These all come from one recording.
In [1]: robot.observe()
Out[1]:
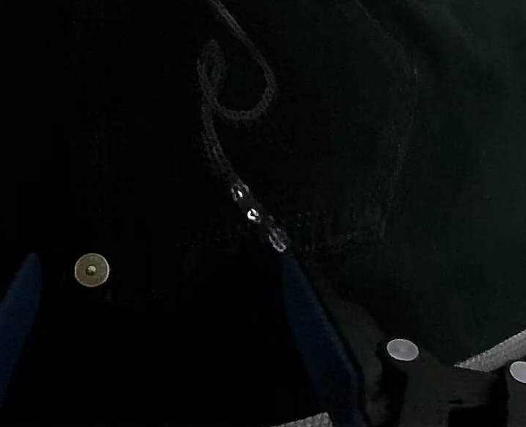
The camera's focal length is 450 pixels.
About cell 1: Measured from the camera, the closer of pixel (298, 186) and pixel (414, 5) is pixel (298, 186).
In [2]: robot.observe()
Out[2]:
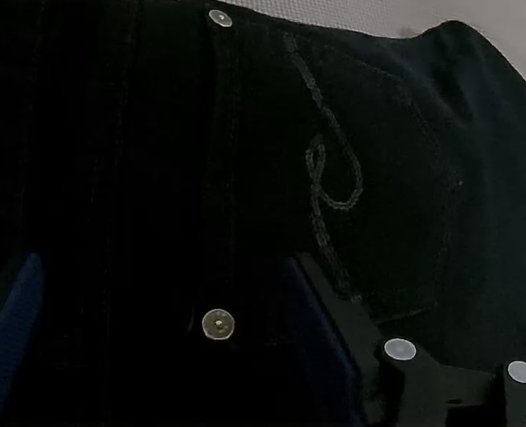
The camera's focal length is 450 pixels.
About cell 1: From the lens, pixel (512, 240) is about 7.5 in away.
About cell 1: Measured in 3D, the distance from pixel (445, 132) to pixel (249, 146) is 3.7 in.
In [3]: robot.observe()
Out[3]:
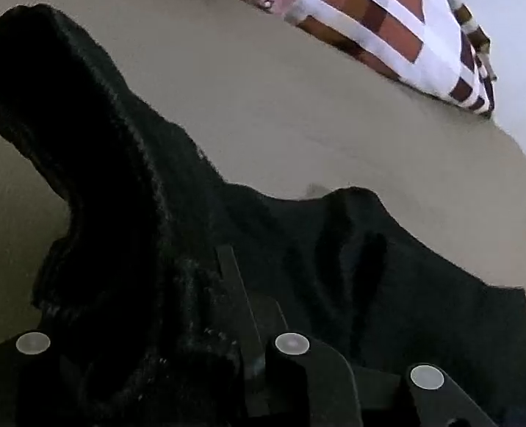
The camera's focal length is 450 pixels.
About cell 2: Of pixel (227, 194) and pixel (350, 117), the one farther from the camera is pixel (350, 117).
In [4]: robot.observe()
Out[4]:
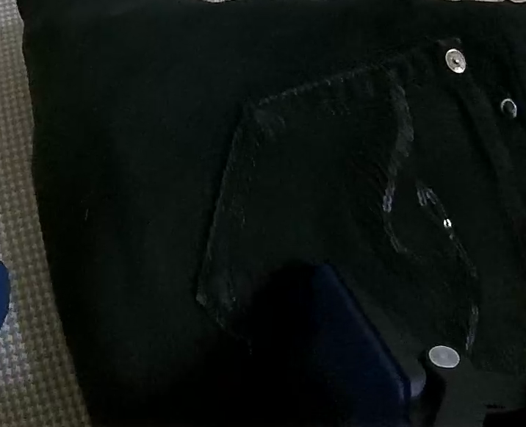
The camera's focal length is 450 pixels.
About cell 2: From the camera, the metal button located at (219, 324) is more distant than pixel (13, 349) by 1.9 in.
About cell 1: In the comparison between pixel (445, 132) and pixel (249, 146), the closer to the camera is pixel (249, 146).
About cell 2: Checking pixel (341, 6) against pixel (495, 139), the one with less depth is pixel (495, 139).
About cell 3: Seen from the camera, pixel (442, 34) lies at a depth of 21.6 in.
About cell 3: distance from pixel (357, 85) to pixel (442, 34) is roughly 7.1 in
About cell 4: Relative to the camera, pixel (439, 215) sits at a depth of 5.3 in.
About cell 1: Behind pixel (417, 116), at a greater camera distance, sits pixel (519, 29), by 2.2 in.
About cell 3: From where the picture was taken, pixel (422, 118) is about 21.8 in away.
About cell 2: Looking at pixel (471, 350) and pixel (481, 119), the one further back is pixel (481, 119).
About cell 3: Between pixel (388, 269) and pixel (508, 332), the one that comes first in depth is pixel (388, 269).
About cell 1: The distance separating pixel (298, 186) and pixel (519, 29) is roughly 7.7 in.
